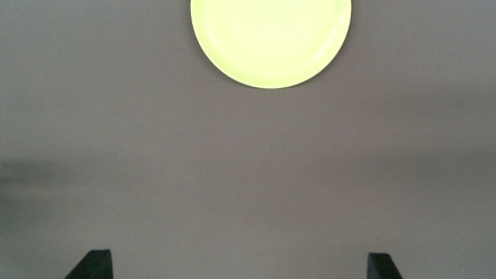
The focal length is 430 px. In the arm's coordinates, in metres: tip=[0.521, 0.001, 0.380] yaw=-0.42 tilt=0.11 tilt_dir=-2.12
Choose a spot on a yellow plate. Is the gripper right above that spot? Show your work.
Yellow plate: pixel (270, 8)
Where the gripper would land: (265, 85)
Gap right in the picture ~ 0.007 m
Gap up in the picture ~ 0.093 m
Picture right, in the arm's axes = (cos(yaw), sin(yaw)) = (cos(-0.42), sin(-0.42)) = (0.913, -0.408)
Picture up, in the arm's axes = (-sin(yaw), cos(yaw)) = (0.408, 0.913)
Move = gap right * picture right + gap up * picture up = 0.007 * (0.913, -0.408) + 0.093 * (0.408, 0.913) = (0.044, 0.082) m
New position = tip + move = (0.521, 0.001) + (0.044, 0.082) = (0.565, 0.083) m
Length of the move = sqrt(0.044**2 + 0.082**2) = 0.093 m
Lined up (within 0.02 m)? 0.093 >= 0.02, so no
